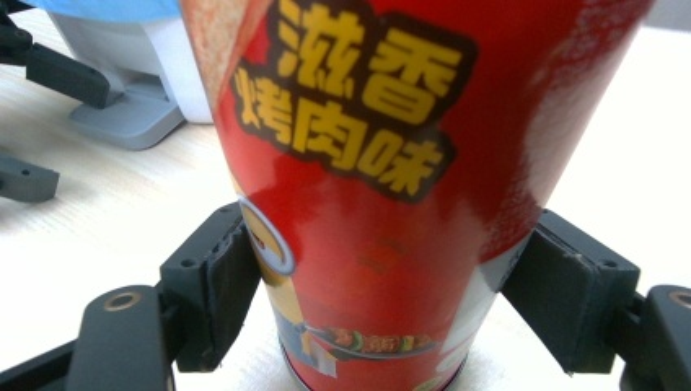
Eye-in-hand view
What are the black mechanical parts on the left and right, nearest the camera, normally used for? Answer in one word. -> Gripping
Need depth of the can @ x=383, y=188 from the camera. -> 1.8 inches.
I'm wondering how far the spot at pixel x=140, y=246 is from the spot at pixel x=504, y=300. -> 6.2 inches.
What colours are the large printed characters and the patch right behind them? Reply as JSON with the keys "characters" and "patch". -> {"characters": "yellow", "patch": "black"}
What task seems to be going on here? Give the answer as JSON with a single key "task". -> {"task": "grasping a red cylindrical can"}
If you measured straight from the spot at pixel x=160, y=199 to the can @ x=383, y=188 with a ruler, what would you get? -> 6.7 inches.
